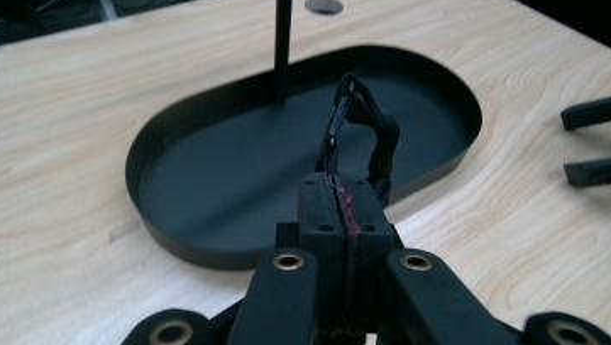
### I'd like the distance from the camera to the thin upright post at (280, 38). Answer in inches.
roughly 11.2 in

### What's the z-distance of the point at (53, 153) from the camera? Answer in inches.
roughly 11.2 in

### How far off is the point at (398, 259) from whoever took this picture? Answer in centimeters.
roughly 7.3 cm

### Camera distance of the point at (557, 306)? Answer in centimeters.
roughly 24.2 cm

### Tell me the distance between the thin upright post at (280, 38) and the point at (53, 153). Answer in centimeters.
roughly 20.2 cm

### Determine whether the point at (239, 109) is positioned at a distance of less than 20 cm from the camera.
nope

